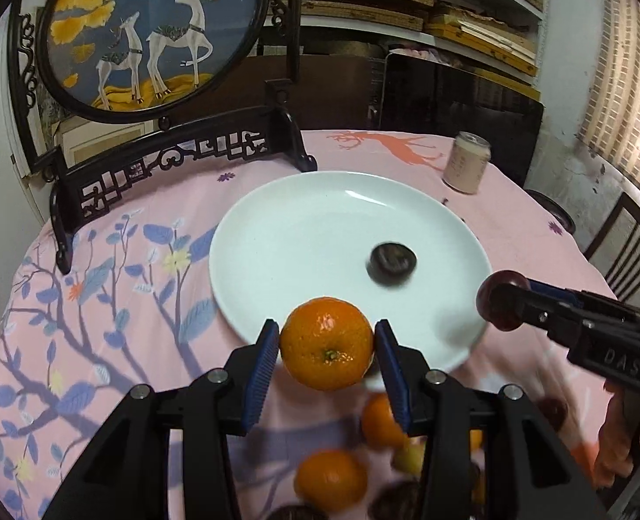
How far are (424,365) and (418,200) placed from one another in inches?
9.83

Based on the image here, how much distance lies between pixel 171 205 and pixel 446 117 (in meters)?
1.171

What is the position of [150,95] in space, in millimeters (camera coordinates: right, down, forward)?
(-209, -200, 234)

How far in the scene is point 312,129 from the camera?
1.007 metres

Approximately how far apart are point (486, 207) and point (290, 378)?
37.0 centimetres

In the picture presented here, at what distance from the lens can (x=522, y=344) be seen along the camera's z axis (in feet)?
0.632

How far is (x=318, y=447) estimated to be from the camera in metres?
0.141

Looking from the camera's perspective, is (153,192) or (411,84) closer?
(153,192)

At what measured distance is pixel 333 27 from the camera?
746mm

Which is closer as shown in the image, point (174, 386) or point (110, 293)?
point (174, 386)

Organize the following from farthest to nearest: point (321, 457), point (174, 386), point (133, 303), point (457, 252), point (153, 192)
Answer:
point (153, 192), point (457, 252), point (133, 303), point (174, 386), point (321, 457)

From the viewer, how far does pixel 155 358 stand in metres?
0.171

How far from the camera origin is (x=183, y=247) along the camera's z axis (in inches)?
9.97

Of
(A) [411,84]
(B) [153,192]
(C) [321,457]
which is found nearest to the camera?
(C) [321,457]

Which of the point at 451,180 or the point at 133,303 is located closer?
the point at 133,303

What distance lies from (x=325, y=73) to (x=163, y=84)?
0.829m

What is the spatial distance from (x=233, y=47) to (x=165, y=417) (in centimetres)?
38.7

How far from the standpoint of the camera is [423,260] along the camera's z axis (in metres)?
0.258

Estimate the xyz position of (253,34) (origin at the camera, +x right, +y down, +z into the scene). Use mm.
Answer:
(-92, -302, 259)

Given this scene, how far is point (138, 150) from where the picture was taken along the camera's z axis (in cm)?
27.0

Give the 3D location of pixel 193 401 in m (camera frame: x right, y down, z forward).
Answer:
(-0.037, 0.041, 0.065)

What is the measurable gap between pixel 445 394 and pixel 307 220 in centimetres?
24.1

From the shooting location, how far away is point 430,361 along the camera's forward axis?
0.171 metres
